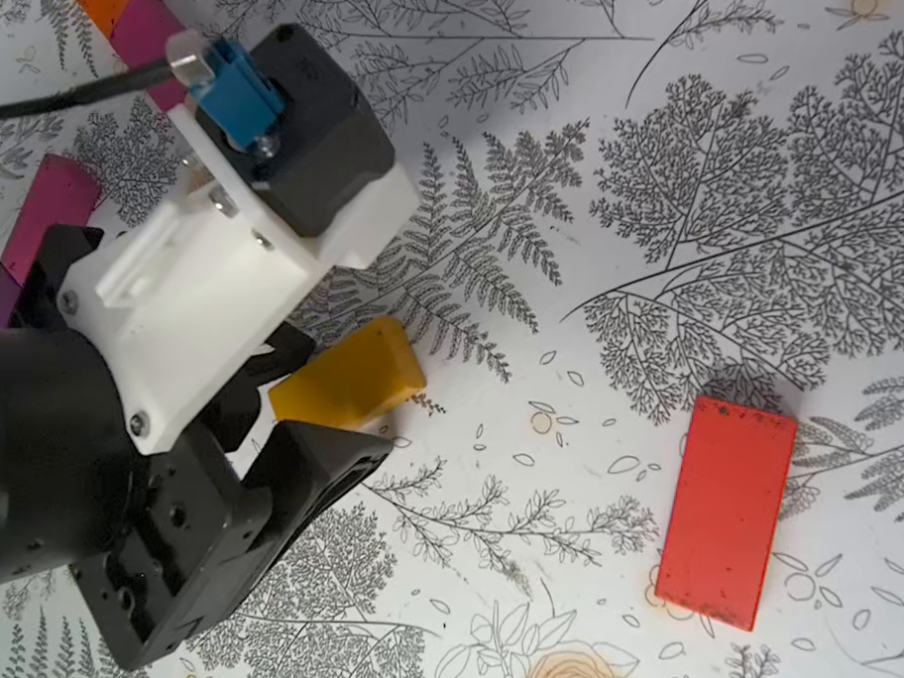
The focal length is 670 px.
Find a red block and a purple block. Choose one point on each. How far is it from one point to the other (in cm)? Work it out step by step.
Red block: pixel (731, 485), depth ≈ 19.8 cm
Purple block: pixel (150, 23), depth ≈ 30.6 cm
Gap across the image ≈ 28.8 cm
Depth gap = 30.6 − 19.8 = 10.8 cm
Distance = √(gap across the image² + depth gap²) = √(28.8² + 10.8²) = 30.8 cm
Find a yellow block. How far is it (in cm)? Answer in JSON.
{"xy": [361, 374], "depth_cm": 25.3}
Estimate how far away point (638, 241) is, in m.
0.23
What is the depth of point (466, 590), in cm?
24.8
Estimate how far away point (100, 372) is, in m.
0.16
